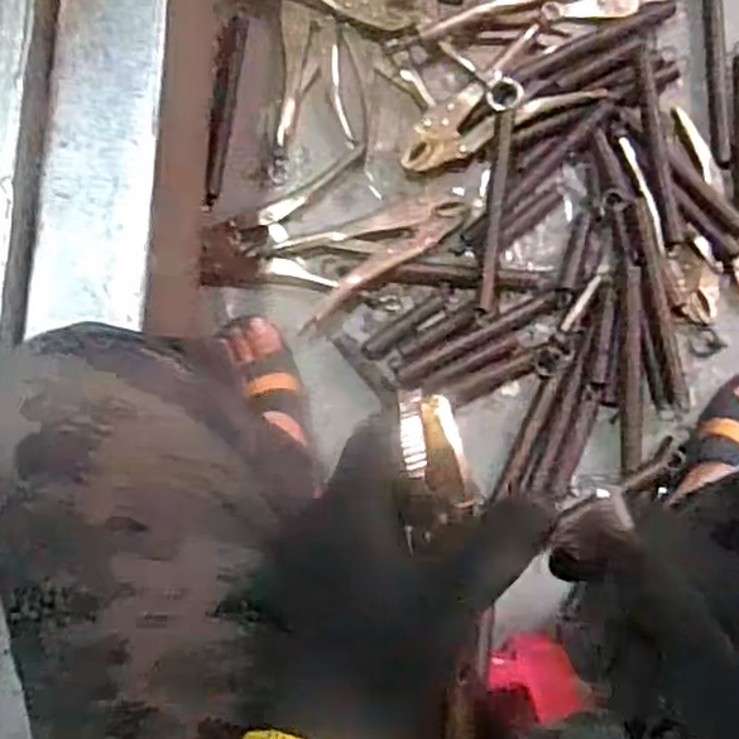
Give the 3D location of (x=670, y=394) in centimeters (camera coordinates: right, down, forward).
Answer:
(29.7, 2.3, 82.3)

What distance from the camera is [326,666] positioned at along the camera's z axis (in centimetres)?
36.7

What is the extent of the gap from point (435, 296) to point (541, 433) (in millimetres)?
172

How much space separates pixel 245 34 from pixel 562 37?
0.332 meters

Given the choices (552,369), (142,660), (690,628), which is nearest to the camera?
(142,660)

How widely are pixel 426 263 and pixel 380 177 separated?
0.104 meters

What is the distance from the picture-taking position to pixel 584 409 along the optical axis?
81.7 cm

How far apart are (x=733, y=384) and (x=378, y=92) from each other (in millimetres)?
465

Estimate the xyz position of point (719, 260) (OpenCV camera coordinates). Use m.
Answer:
(0.348, -0.110, 0.822)

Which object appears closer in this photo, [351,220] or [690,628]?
[690,628]

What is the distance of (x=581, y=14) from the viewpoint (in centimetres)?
84.5

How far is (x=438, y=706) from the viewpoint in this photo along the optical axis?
366mm

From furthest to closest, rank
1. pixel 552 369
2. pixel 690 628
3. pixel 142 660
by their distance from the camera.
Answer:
pixel 552 369 → pixel 690 628 → pixel 142 660

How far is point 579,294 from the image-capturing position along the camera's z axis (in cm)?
81.8

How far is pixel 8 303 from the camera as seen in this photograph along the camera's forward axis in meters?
0.536

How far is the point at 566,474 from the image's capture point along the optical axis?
2.687 ft

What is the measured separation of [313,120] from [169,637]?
2.062 ft

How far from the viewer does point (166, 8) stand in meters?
0.586

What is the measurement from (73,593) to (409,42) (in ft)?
2.168

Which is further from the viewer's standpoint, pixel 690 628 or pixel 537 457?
pixel 537 457

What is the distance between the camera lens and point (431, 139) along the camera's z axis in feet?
2.707

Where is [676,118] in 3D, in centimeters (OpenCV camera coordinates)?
(31.4, -25.9, 83.9)
